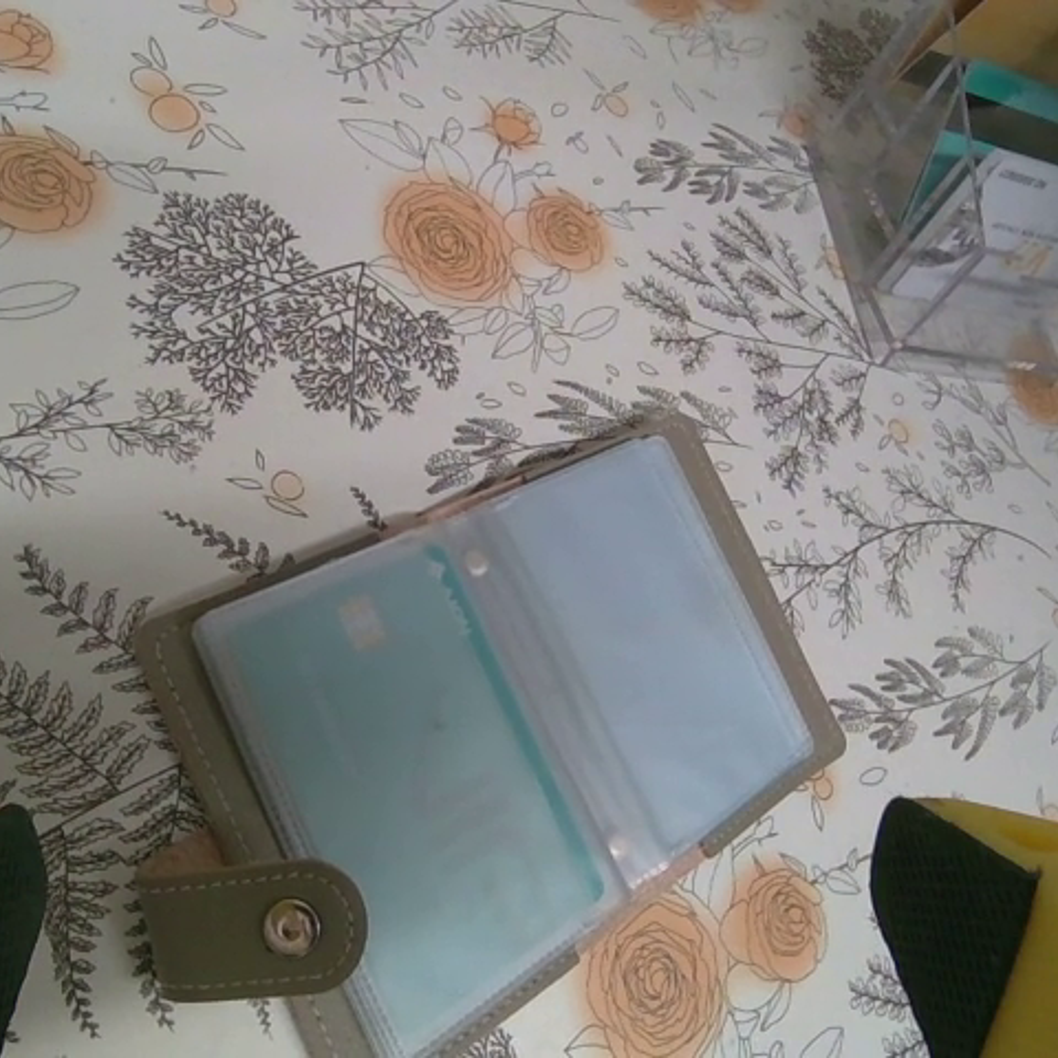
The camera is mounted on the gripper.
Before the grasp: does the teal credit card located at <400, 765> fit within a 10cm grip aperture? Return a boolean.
True

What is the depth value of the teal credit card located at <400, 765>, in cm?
The teal credit card located at <400, 765> sits about 17.4cm away.

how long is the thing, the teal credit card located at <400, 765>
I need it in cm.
9.0cm.

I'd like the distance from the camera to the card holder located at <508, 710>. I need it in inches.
It's 7.4in away.

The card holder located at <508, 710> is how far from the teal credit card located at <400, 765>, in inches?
Approximately 1.1in.

